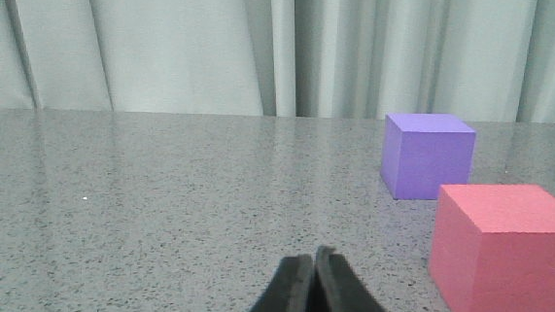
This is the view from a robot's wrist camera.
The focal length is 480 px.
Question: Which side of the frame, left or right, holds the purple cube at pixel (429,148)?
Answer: right

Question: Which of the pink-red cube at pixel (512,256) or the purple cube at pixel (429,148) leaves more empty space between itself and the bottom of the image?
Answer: the purple cube

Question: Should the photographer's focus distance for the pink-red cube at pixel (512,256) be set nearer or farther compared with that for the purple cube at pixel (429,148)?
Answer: nearer

